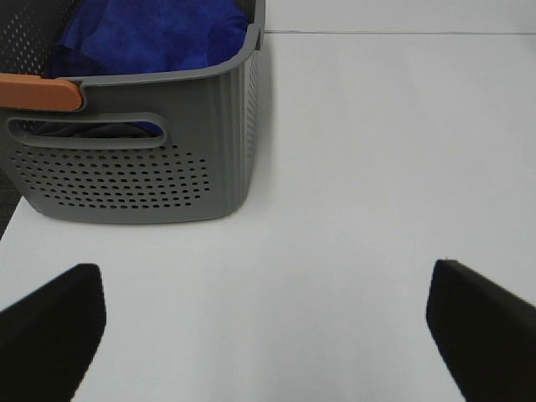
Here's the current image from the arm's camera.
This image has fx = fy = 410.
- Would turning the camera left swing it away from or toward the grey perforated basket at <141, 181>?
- Toward.
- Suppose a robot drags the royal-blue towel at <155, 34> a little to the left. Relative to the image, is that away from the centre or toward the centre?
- Away from the centre.
